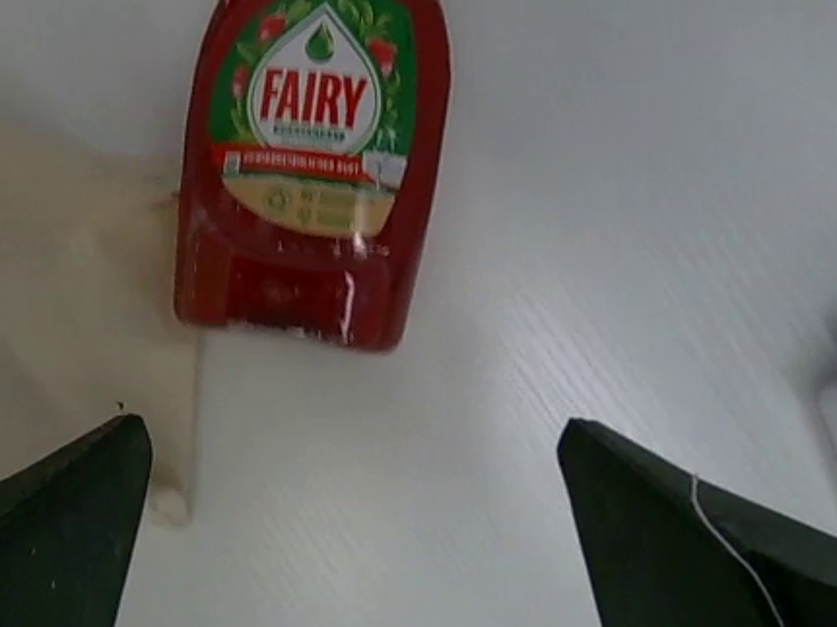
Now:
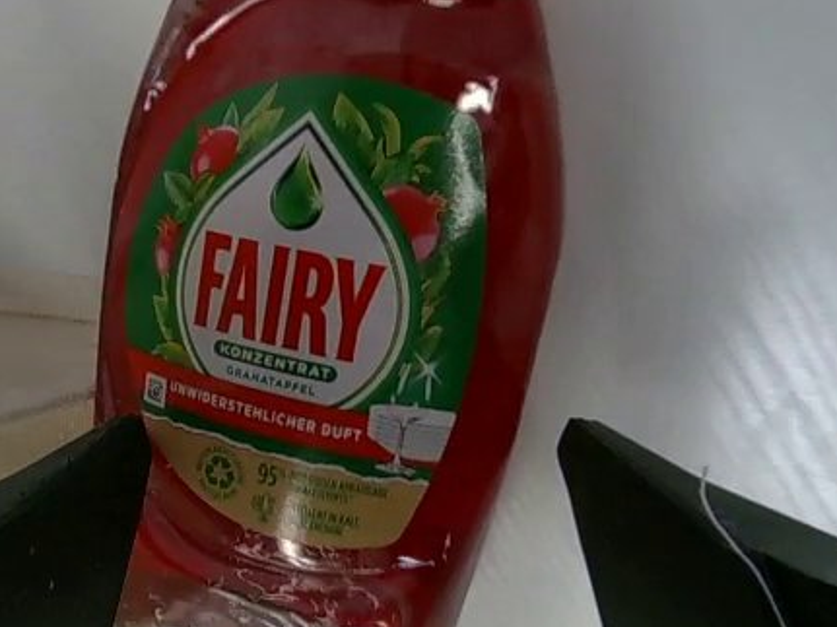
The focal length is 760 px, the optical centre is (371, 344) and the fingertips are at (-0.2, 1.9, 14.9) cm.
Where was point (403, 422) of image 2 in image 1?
[380, 162]
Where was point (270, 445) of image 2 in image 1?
[307, 180]
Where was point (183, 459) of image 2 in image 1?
[253, 197]
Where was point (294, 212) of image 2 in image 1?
[318, 54]
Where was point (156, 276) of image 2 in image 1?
[232, 98]
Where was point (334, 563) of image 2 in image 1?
[345, 248]
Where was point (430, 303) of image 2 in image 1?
[391, 98]
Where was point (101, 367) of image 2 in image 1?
[187, 163]
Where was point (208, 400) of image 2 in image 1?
[269, 161]
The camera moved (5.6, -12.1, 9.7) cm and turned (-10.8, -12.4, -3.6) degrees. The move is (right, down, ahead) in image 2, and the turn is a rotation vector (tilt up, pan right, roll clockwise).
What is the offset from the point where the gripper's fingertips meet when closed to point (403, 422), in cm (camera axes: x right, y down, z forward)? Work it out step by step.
Match in image 1: (380, 162)
Lens distortion: small
Without the rotation = (380, 162) rotated by (10.8, 12.4, 3.6) degrees = (572, -1)
Parallax in y = -1 - 422 = -423 px
Pixels from centre = -1 - 344 = -345 px
Depth = (focal length * move down - pixels from centre * move ahead) / parallax = (760 * (-12.1) - (-345) * 9.7) / (-423) = (-9196 - (-3346.5)) / (-423) = -5849.5 / (-423) = 13.8 cm
Right of the camera = (x - centre x) * depth / focal length = (403 - 371) * 13.8 / 760 = 0.6 cm
Down from the camera = (y - centre y) * depth / focal length = (422 - 344) * 13.8 / 760 = 1.4 cm
From the fingertips = (right, down, depth) - fingertips = (0.6, 1.4, 13.8) - (-0.2, 1.9, 14.9) = (0.8, -0.5, -1.1) cm
Between the fingers? maybe
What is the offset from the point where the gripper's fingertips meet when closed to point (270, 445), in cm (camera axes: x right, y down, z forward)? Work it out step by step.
Match in image 1: (307, 180)
Lens distortion: small
Without the rotation = (307, 180) rotated by (10.8, 12.4, 3.6) degrees = (490, 21)
Parallax in y = 21 - 445 = -424 px
Pixels from centre = 21 - 344 = -323 px
Depth = (focal length * move down - pixels from centre * move ahead) / parallax = (760 * (-12.1) - (-323) * 9.7) / (-424) = (-9196 - (-3133.1)) / (-424) = -6062.9 / (-424) = 14.3 cm
Right of the camera = (x - centre x) * depth / focal length = (270 - 371) * 14.3 / 760 = -1.9 cm
Down from the camera = (y - centre y) * depth / focal length = (445 - 344) * 14.3 / 760 = 1.9 cm
From the fingertips = (right, down, depth) - fingertips = (-1.9, 1.9, 14.3) - (-0.2, 1.9, 14.9) = (-1.7, 0.0, -0.6) cm
Between the fingers? yes
